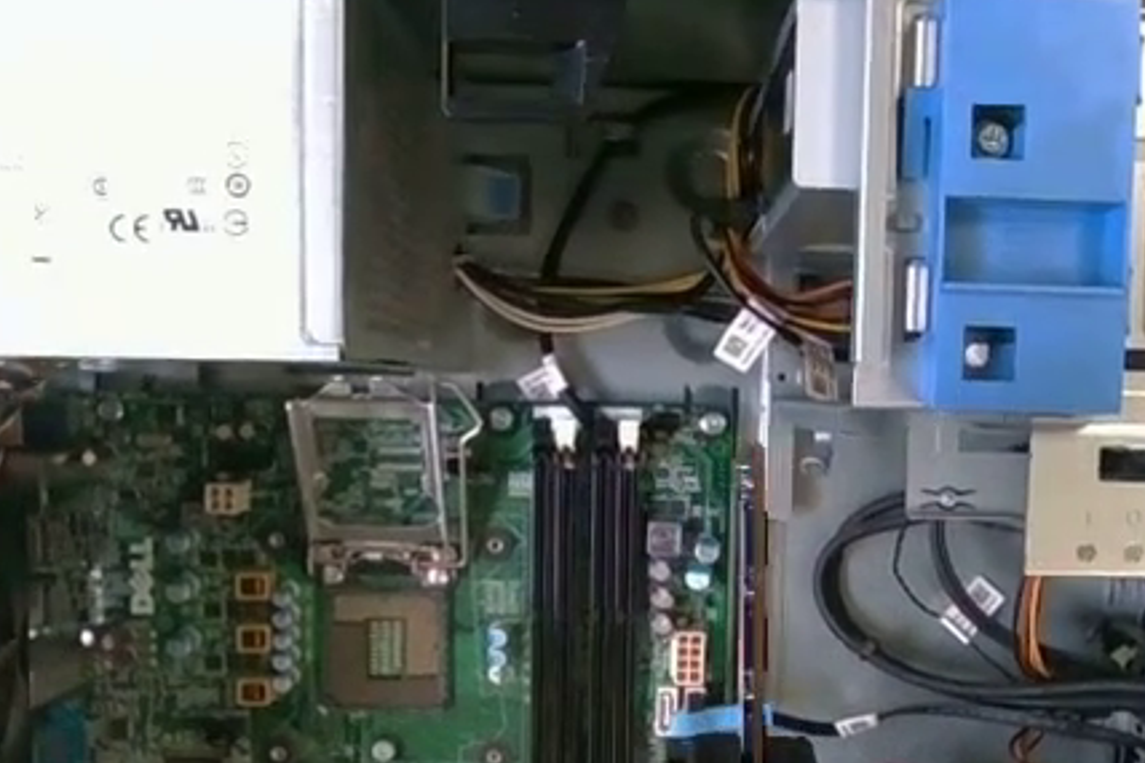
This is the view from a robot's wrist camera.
With two side-by-side cameras at this spot, which would have the smaller pixel offset between views: the square processor socket at column 383, row 635 or the blue drive bracket at column 1017, row 140?
Options: the blue drive bracket | the square processor socket
the square processor socket
For the square processor socket at column 383, row 635 to come late in a sideways sweep across the picture, which side should the sweep start on, left or right?
Options: left | right
right
On which side should I place a label so it stays clear of the square processor socket at column 383, row 635, left or right?
Options: left | right
right
Scanning this image left to right, as in English, would you reach the blue drive bracket at column 1017, row 140 after or before the centre?
Options: before | after
after
